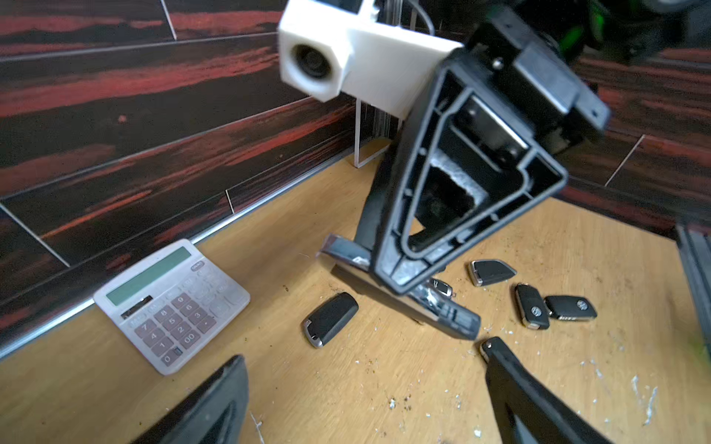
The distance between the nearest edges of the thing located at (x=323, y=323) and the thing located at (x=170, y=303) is 9 centimeters.
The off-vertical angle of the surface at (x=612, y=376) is 90°.
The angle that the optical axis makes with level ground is 42°.
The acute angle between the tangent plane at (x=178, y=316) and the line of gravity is 84°.
